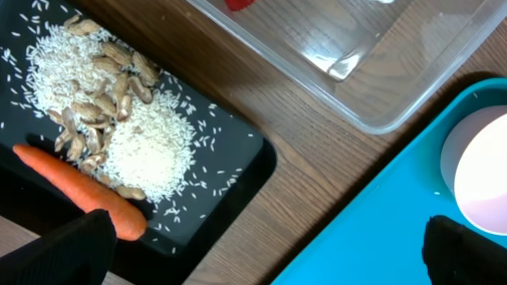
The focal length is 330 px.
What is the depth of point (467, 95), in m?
0.30
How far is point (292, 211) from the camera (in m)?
0.33
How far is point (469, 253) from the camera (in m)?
0.07
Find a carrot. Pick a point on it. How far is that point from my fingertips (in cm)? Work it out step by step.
Where the fingertips would meet: pixel (267, 227), depth ≈ 9.5 cm
Carrot: pixel (89, 195), depth ≈ 29.2 cm
Forward = object depth − fingertip depth = 29.2 − 9.5 = 19.7 cm
Right of the fingertips ≈ -16.2 cm
Down from the fingertips ≈ 4.1 cm
Distance = √(forward² + right² + down²) = √(19.7² + (-16.2)² + 4.1²) = 25.8 cm
